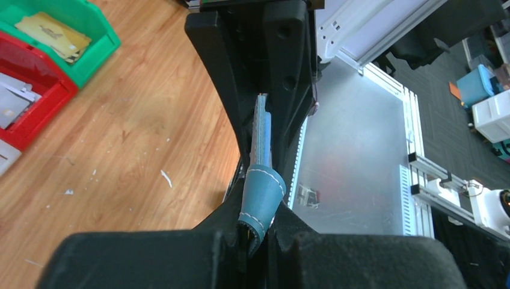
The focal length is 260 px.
hand lateral shift for the blue stitched leather at (263, 195) (inches; use signs: + is right)	+0.1
camera depth of the blue stitched leather at (263, 195) (inches)	3.8
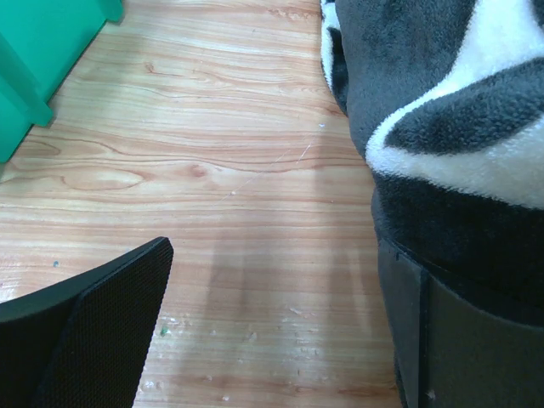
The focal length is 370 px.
hand lateral shift for the blanket at (509, 127) (inches; positive means right)	+2.2
camera depth of the blanket at (509, 127) (inches)	3.3
